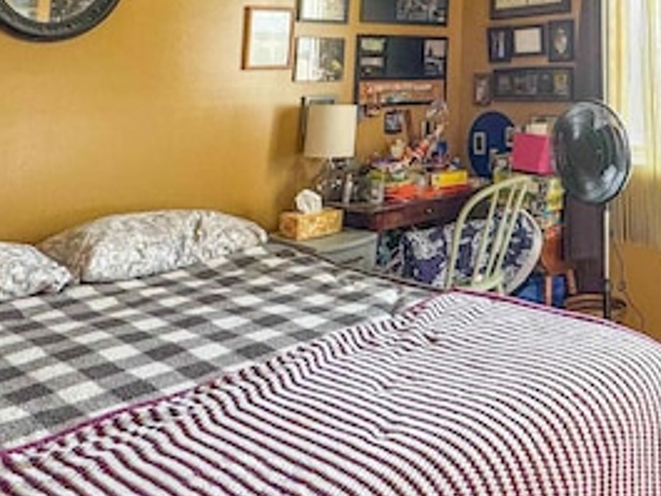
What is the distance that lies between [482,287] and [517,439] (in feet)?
5.13

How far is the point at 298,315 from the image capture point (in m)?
2.12

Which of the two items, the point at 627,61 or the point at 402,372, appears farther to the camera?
the point at 627,61

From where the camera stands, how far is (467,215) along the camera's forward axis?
302 centimetres

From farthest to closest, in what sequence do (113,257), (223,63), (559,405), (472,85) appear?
(472,85), (223,63), (113,257), (559,405)

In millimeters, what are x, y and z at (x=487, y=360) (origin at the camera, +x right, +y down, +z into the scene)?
(370, 255, 1584)

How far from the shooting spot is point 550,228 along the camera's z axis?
3182 mm

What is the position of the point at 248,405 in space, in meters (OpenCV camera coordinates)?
(-0.14, 0.30, 1.55)

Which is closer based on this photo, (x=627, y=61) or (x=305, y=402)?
(x=305, y=402)

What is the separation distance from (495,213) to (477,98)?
97 cm

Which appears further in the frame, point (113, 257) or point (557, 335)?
point (113, 257)

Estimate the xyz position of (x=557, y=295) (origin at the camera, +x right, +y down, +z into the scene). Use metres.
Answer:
(1.11, 0.24, 3.21)

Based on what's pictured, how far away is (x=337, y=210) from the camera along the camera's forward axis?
3.13 m

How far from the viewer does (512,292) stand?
300 cm

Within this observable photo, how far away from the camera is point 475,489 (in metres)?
1.20

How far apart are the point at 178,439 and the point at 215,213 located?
60.5 inches

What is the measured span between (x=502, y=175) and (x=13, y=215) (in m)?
1.96

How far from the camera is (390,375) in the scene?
62.8 inches

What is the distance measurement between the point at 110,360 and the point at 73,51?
54.8 inches

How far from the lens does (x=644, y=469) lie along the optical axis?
1.43m

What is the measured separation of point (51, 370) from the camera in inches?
74.4

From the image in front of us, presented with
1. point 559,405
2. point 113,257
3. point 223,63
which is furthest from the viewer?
point 223,63

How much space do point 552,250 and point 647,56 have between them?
3.52 ft
